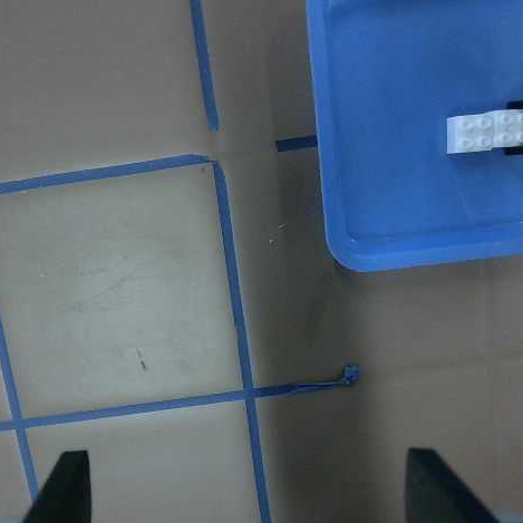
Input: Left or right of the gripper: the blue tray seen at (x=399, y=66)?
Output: The blue tray seen at (x=399, y=66)? right.
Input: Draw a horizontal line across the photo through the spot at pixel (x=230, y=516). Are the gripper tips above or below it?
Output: In the photo, the gripper tips are above the spot at pixel (x=230, y=516).
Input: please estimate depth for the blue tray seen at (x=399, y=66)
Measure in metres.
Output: Around 0.467m.
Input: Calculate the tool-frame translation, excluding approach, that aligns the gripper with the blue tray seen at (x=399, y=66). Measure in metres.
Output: Move the gripper 0.159m to the right and 0.208m up.
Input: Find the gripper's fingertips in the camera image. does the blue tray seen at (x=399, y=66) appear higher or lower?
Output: In the camera image, the blue tray seen at (x=399, y=66) appears higher than the gripper's fingertips.
